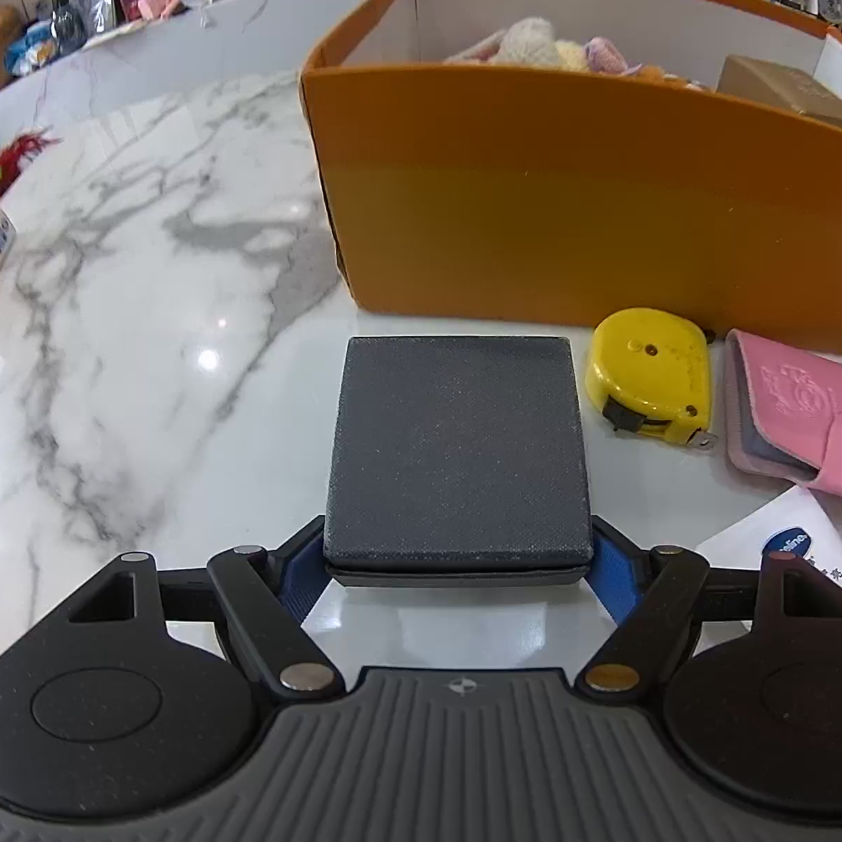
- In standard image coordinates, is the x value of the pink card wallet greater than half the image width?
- Yes
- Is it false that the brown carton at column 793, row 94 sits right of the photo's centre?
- No
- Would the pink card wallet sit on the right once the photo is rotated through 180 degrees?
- No
